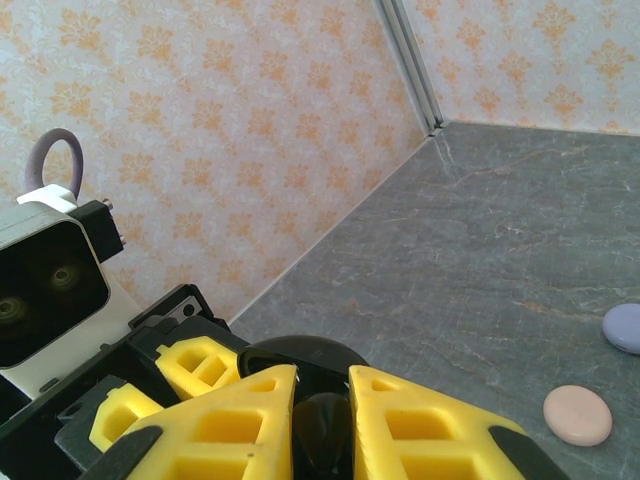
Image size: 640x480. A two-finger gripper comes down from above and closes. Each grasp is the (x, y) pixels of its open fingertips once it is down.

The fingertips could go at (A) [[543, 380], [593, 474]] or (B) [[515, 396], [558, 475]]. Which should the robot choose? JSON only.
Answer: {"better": "A", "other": "misses"}

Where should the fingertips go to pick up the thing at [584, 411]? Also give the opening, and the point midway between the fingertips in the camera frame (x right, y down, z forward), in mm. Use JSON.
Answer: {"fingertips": [[532, 419], [628, 419]], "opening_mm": 71, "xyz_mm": [221, 159, 337]}

